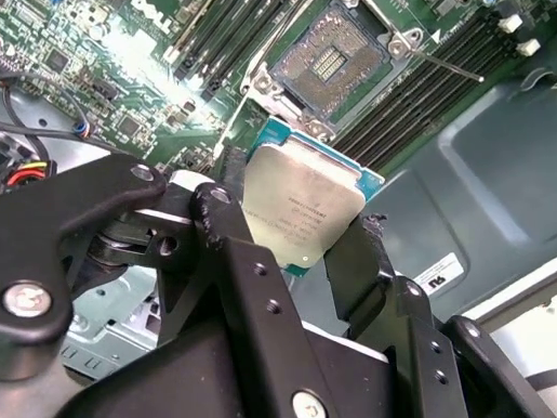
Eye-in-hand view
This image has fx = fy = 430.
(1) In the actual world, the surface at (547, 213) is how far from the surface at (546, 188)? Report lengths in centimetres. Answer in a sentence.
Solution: The surface at (547, 213) and the surface at (546, 188) sit about 1.6 cm from each other.
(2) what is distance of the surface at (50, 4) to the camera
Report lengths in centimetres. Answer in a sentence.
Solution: The range from the camera to the surface at (50, 4) is 25.3 cm.
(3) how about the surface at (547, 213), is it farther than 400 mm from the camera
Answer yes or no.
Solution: no
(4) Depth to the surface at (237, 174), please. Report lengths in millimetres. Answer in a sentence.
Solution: From where the picture was taken, the surface at (237, 174) is about 128 mm away.
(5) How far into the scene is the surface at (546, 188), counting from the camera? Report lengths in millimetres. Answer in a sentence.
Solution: From where the picture was taken, the surface at (546, 188) is about 214 mm away.
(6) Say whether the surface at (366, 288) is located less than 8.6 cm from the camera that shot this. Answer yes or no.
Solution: no
